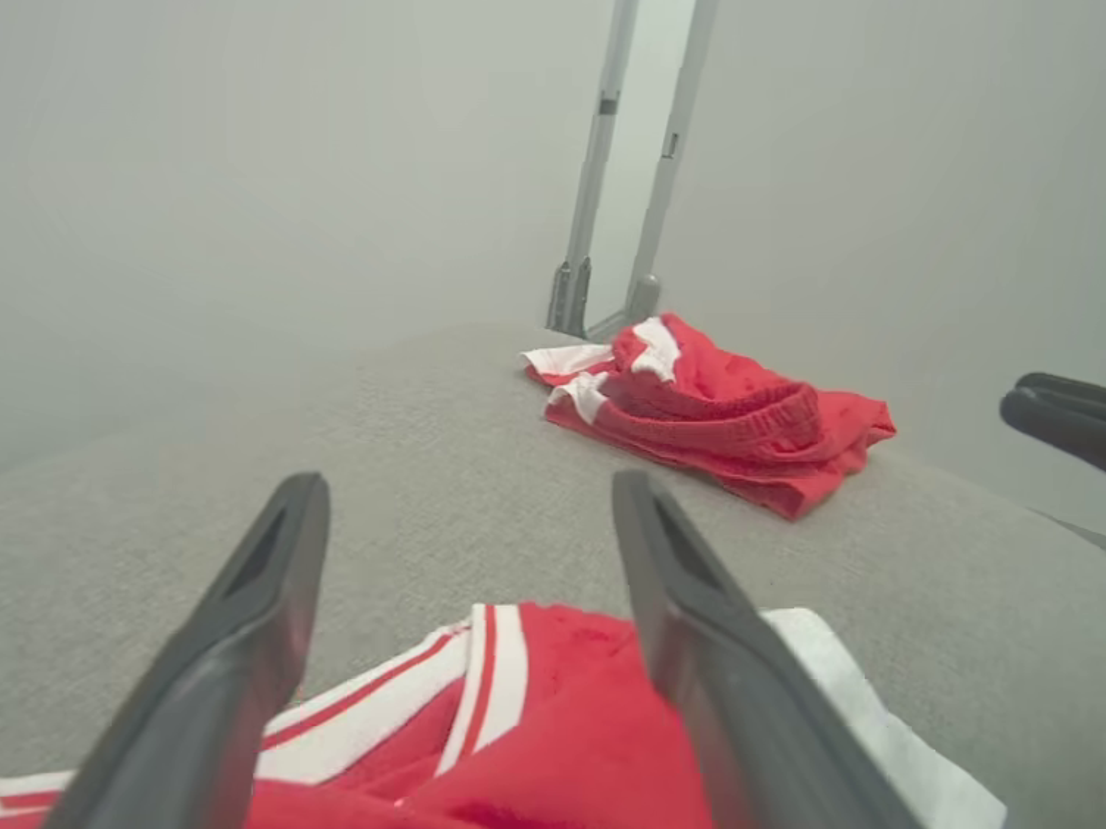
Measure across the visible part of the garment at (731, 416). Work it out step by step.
Physical size: about 19.4 cm
Opposite edges: (560, 346), (859, 468)
Apparent size = sqrt((859 - 560)^2 + (468 - 346)^2) = 323 px
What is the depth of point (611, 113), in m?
1.130
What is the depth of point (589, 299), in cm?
129.1
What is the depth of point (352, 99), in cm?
73.6
